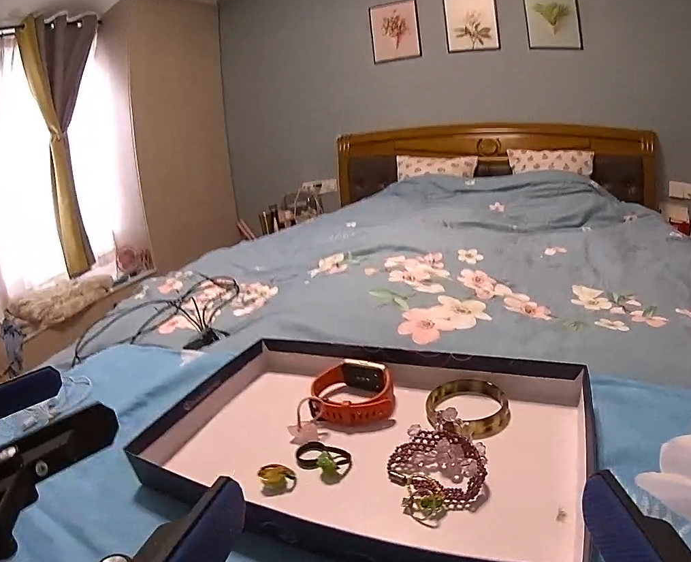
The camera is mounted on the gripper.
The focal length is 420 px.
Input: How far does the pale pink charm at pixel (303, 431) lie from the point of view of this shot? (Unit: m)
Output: I'd say 0.29 m.
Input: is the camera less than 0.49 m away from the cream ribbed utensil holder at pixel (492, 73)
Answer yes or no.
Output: I can't answer that: there isn't a cream ribbed utensil holder in the photo.
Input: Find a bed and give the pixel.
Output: (477, 246)
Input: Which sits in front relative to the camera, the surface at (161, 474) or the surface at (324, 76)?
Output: Going with the surface at (161, 474).
